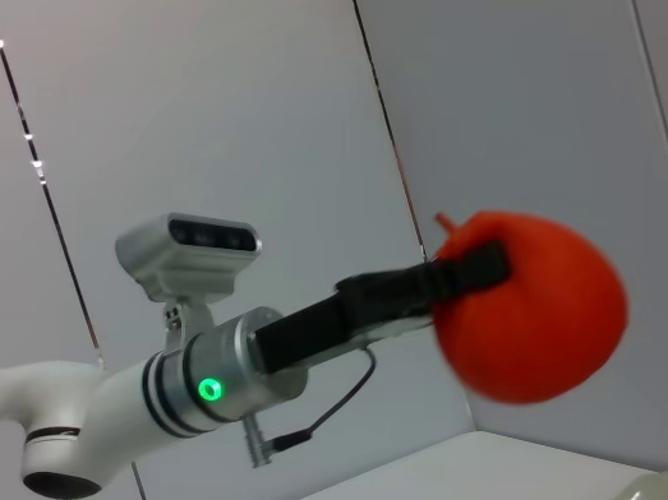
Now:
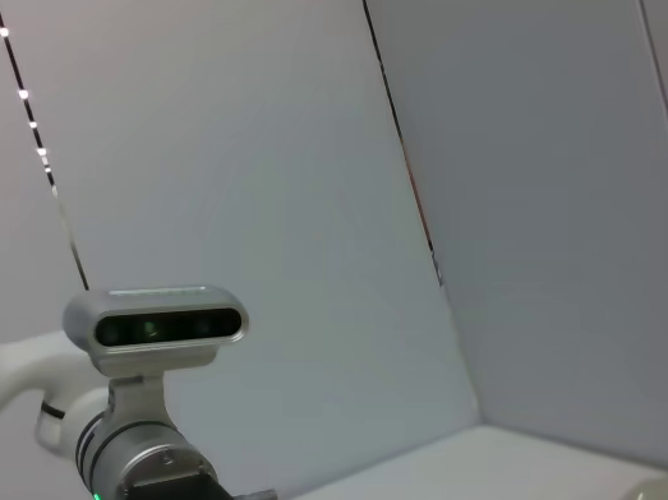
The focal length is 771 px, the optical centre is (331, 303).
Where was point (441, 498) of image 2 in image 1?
out of view
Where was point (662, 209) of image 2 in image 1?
[655, 208]
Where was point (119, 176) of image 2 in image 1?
[113, 182]
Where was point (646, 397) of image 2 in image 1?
[642, 396]
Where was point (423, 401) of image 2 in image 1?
[418, 406]
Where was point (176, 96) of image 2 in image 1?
[170, 103]
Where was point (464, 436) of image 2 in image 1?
[459, 441]
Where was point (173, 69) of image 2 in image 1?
[166, 76]
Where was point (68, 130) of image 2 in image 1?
[62, 137]
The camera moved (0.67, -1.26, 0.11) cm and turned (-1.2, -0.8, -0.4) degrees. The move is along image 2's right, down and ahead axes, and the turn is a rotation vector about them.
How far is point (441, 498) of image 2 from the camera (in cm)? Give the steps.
In image 1: out of view, so can't triangulate
Depth ≈ 77.0 cm
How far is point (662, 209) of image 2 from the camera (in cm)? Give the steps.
In image 1: (655, 208)
Lens distortion: small
Corrected for the turn = (655, 208) rotated by (1.2, 0.8, 0.4) degrees = (669, 193)
Disparity in y = 193 - 209 = -16 px
Pixels from centre = 193 - 303 = -110 px
Depth = (focal length × move down - pixels from centre × move ahead) / disparity = (771 × (-1.26) - (-110) × 0.11) / (-16) = (-971.46 - (-12.1)) / (-16) = -959.36 / (-16) = 60.0 cm
